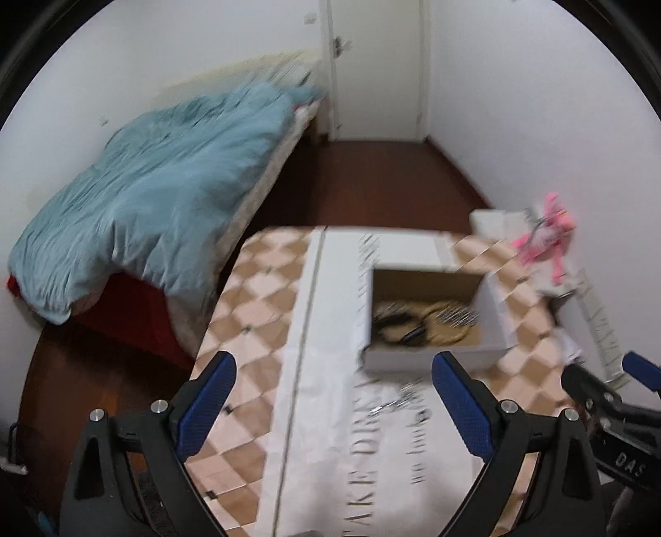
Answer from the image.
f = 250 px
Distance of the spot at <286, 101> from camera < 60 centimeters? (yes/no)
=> no
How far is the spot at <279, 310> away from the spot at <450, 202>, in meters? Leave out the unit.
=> 1.388
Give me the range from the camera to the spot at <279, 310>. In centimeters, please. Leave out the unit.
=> 37.3
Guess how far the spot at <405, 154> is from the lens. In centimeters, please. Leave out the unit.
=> 189.4
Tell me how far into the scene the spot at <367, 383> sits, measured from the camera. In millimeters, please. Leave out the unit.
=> 293
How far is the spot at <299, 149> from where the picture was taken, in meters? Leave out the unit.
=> 2.050
